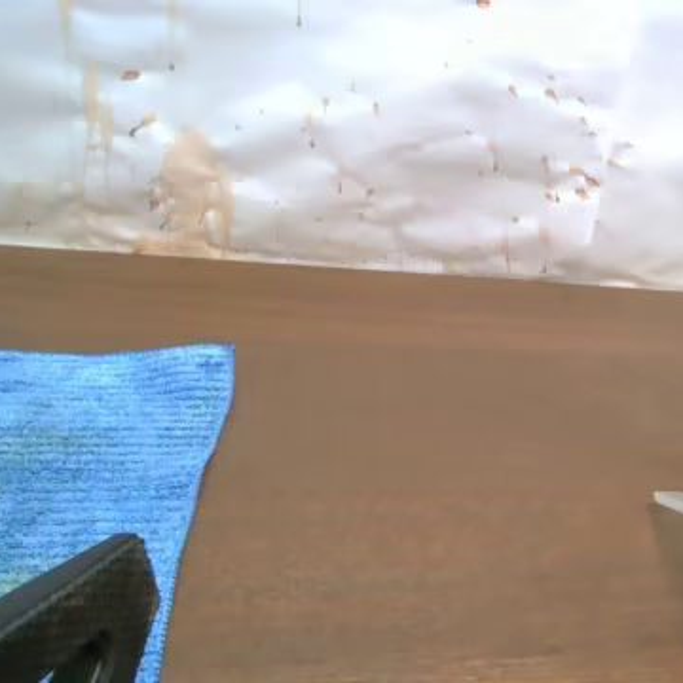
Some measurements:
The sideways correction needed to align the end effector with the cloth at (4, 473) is twenty-three centimetres left.
